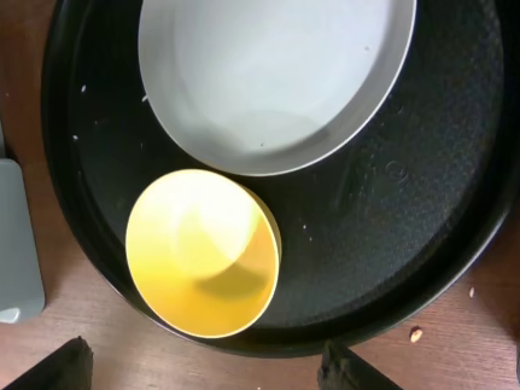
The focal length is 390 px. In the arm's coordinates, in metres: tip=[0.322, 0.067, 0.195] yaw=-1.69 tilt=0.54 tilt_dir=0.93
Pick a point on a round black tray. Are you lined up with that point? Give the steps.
Round black tray: pixel (390, 213)
Going straight down, the gripper lands at: (337, 224)
Gap right in the image ≈ 0.033 m
Gap up in the image ≈ 0.012 m
Image right, in the arm's axes = (cos(yaw), sin(yaw)) = (cos(-1.69), sin(-1.69)) = (-0.119, -0.993)
Image up, in the arm's axes = (-sin(yaw), cos(yaw)) = (0.993, -0.119)
Move = gap right * image right + gap up * image up = 0.033 * (-0.119, -0.993) + 0.012 * (0.993, -0.119) = (0.008, -0.034) m
New position = tip + move = (0.322, 0.067) + (0.008, -0.034) = (0.330, 0.033) m
Distance to move = sqrt(0.008^2 + (-0.034)^2) = 0.035 m
Lined up (within 0.02 m)? 0.035 >= 0.02, so no
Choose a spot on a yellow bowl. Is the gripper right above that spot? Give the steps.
Yellow bowl: pixel (202, 231)
Going straight down, the gripper lands at: (337, 224)
Gap right in the image ≈ -0.103 m
Gap up in the image ≈ -0.014 m
Image right, in the arm's axes = (cos(yaw), sin(yaw)) = (cos(-1.69), sin(-1.69)) = (-0.119, -0.993)
Image up, in the arm's axes = (-sin(yaw), cos(yaw)) = (0.993, -0.119)
Move = gap right * image right + gap up * image up = -0.103 * (-0.119, -0.993) + (-0.014) * (0.993, -0.119) = (-0.002, 0.104) m
New position = tip + move = (0.322, 0.067) + (-0.002, 0.104) = (0.320, 0.171) m
Distance to move = sqrt((-0.002)^2 + 0.104^2) = 0.104 m
Lined up (within 0.02 m)? 0.104 >= 0.02, so no
